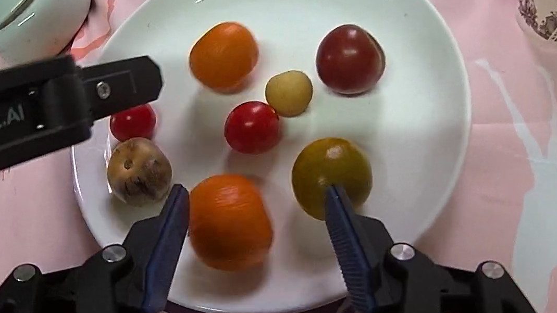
How much is the width of the red tomato at (x=252, y=124)?
=> ~1.2 inches.
For the log: distance between the red tomato at (x=252, y=124) and the white bowl at (x=41, y=9)?
=> ~10.3 inches.
What distance separates the white bowl at (x=41, y=9) from the camera?
=> ~10.3 inches.
